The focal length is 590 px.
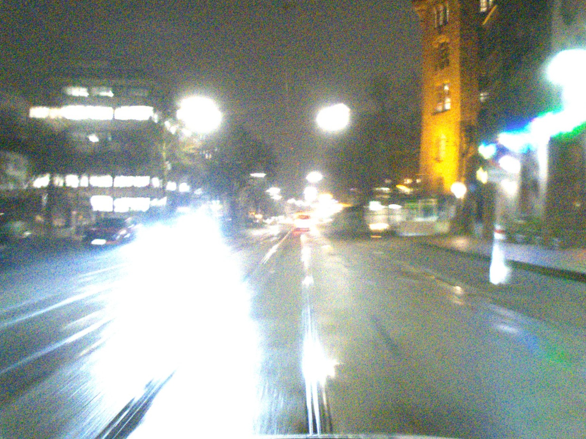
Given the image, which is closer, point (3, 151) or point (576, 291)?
point (576, 291)

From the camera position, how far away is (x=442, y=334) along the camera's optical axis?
25.8ft

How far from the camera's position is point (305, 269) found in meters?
17.1

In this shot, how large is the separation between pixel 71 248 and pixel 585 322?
18670 mm

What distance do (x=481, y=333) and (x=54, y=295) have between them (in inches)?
328

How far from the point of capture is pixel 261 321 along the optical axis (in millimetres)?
8831

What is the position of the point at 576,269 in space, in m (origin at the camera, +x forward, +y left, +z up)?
(14.10, -6.90, -1.16)

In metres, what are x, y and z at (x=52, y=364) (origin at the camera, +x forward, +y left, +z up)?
(6.40, 2.54, -1.46)

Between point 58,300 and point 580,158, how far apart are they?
1897 cm

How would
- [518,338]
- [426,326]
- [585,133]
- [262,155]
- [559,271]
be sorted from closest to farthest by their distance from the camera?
[518,338]
[426,326]
[559,271]
[585,133]
[262,155]

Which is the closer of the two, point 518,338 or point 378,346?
point 378,346

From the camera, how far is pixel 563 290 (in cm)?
1191

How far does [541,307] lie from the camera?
10066 mm

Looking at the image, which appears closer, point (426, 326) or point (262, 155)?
point (426, 326)

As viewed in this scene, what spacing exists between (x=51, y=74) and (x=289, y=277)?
13237mm

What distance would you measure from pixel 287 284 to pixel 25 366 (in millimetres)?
7507

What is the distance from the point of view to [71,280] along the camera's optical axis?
50.2 ft

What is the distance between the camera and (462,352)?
22.5ft

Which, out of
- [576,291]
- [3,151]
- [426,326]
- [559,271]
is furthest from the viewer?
[3,151]

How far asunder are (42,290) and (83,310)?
11.8ft

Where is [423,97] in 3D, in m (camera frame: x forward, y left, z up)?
(51.33, -11.47, 10.24)

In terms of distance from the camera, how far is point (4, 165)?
163 ft

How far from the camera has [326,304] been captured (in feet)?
34.4
